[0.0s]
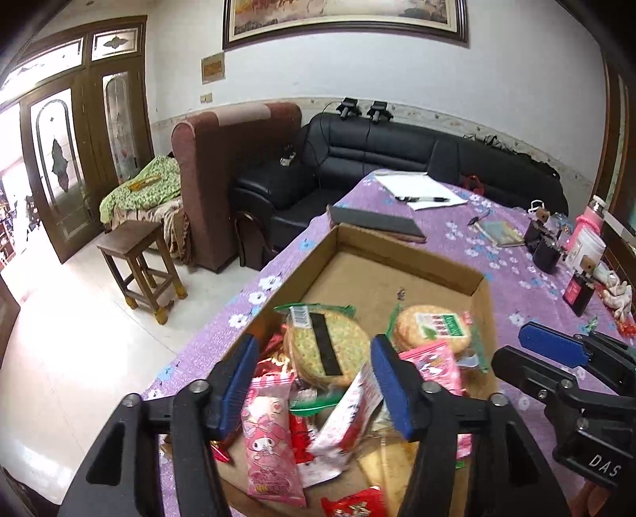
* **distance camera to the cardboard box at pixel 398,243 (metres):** 0.282
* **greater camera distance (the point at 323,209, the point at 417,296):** point at 323,209
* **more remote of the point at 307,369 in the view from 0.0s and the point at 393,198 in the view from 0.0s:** point at 393,198 in the view from 0.0s
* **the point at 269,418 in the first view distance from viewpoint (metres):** 0.133
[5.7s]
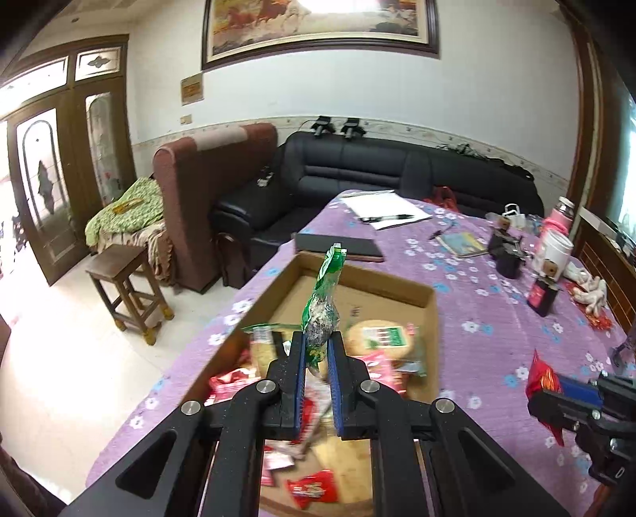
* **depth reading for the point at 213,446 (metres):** 0.061
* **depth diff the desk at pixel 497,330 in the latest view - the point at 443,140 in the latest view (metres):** -1.017
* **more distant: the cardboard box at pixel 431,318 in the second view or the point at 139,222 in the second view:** point at 139,222 in the second view
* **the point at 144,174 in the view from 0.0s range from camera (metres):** 1.852
